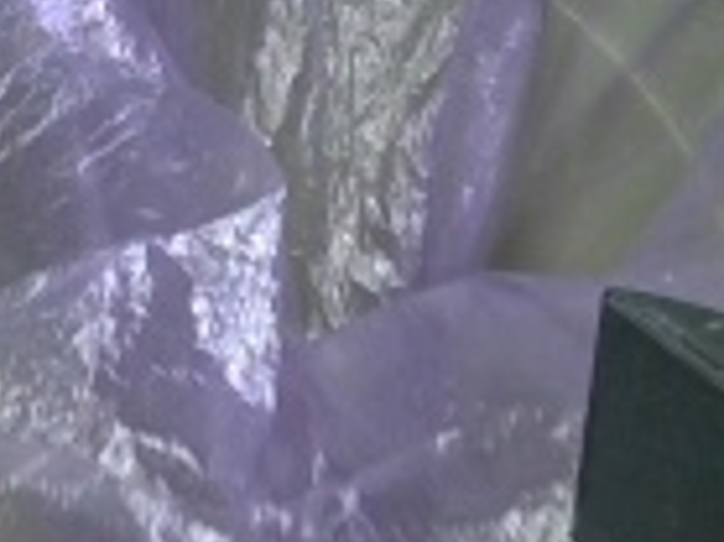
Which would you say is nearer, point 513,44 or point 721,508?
point 721,508

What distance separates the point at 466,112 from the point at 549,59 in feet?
0.06

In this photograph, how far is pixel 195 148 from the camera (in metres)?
0.19

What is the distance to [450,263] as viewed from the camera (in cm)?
25.5

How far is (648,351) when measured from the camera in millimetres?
94

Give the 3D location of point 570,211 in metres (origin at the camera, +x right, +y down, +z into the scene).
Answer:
(0.041, -0.012, 0.250)

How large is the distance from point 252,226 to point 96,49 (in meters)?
0.04

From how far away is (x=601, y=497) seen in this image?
10.1 centimetres

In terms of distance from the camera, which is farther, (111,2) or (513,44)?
(513,44)

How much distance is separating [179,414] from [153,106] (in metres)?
0.05

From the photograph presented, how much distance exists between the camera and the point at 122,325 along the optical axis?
6.74 inches

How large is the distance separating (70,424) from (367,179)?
0.11 metres

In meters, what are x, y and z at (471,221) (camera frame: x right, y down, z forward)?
(0.022, -0.011, 0.254)

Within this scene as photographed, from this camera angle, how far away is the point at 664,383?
92 mm

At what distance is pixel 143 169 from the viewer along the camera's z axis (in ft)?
0.59

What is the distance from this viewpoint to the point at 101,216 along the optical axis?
17.9 cm

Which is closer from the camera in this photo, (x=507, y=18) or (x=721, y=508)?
(x=721, y=508)

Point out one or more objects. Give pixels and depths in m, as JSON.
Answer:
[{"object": "bag", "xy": [179, 252], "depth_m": 0.181}]
